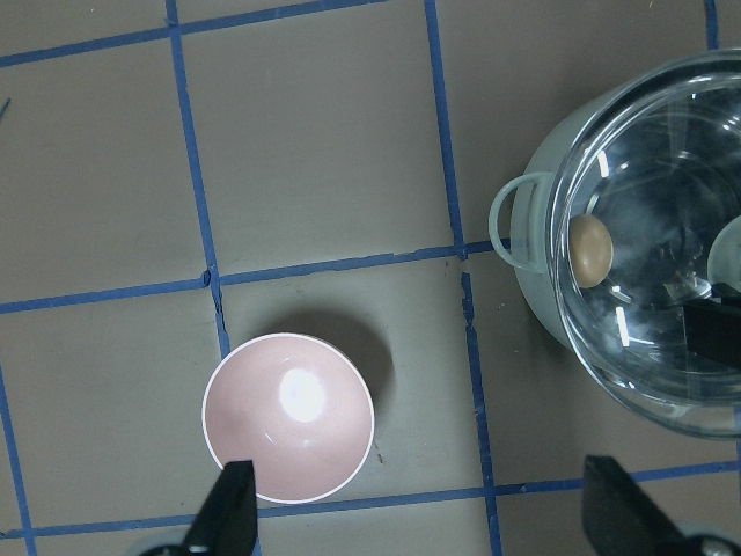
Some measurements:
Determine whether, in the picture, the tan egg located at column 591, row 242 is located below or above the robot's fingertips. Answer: In the picture, the tan egg located at column 591, row 242 is above the robot's fingertips.
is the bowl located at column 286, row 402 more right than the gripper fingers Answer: No
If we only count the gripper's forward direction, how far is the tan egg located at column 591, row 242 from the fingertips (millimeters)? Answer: About 270 mm along the axis.
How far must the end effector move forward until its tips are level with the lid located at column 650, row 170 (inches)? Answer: Approx. 12.2 in.
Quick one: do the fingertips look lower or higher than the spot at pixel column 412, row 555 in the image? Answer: In the image, the fingertips appear higher than the spot at pixel column 412, row 555.
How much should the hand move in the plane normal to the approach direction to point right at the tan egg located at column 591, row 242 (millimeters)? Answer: Go 156 mm to the right and 57 mm up.
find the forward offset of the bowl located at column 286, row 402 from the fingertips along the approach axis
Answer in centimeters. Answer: The bowl located at column 286, row 402: 35.2 cm.
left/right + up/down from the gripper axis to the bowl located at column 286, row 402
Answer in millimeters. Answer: To center the bowl located at column 286, row 402 on the tool axis, the gripper moves 100 mm to the left and 102 mm down.
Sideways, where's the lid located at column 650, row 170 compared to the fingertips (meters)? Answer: Approximately 0.219 m to the right.
